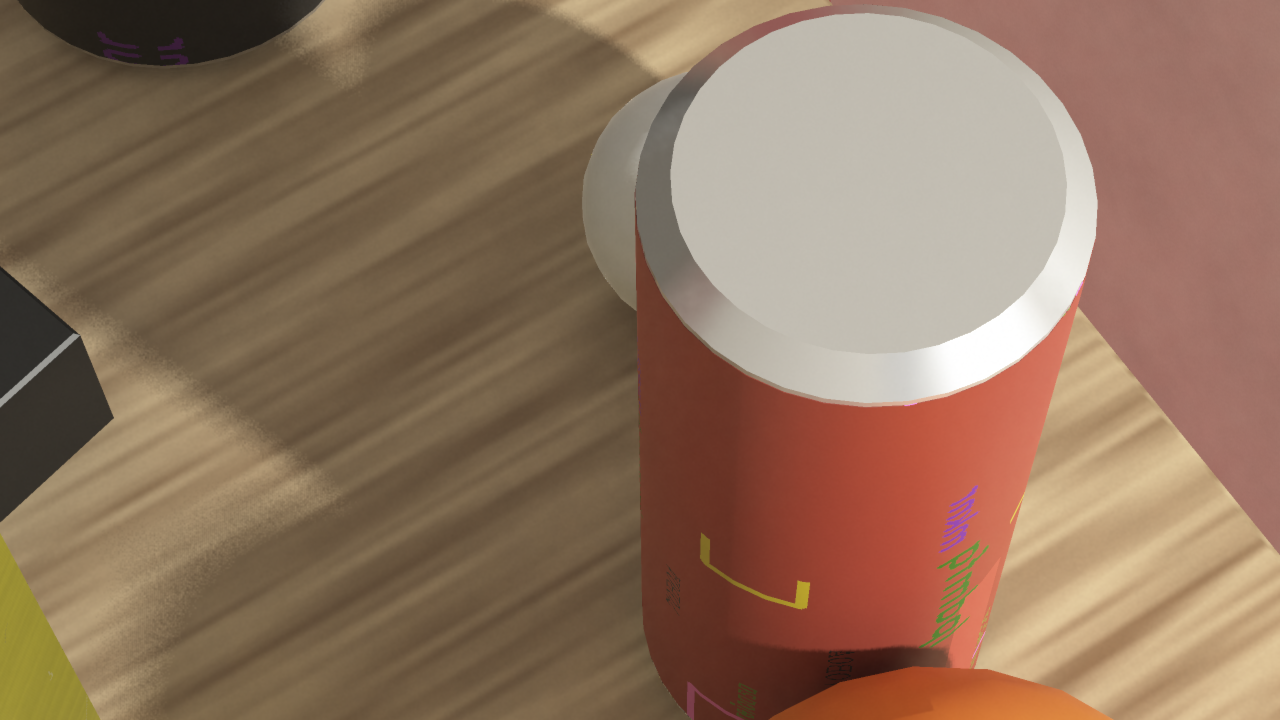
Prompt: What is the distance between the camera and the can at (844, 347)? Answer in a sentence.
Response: The camera is 30.2 centimeters from the can at (844, 347).

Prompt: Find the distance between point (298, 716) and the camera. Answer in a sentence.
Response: The depth is 42.4 centimeters.

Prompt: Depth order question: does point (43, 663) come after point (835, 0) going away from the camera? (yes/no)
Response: no

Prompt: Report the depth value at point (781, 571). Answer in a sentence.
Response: Its depth is about 34.9 centimeters.

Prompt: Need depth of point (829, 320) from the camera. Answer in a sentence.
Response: That's 30.3 centimeters.

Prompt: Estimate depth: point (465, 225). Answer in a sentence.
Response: Its depth is about 46.4 centimeters.

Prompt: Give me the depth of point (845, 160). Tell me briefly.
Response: Close to 31.3 centimeters.

